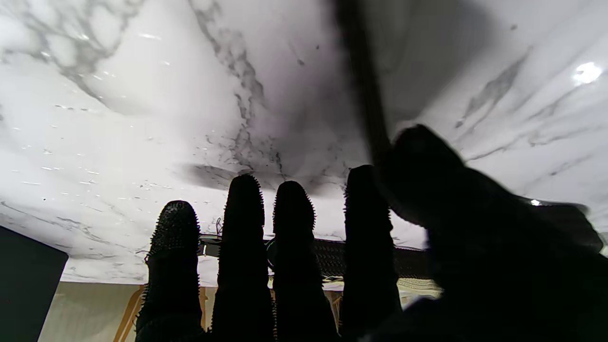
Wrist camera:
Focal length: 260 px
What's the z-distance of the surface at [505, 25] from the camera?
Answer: 0.076 metres
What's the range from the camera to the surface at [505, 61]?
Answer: 0.087 metres
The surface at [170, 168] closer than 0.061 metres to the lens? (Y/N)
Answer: N
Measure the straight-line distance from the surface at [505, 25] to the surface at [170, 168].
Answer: 0.148 metres
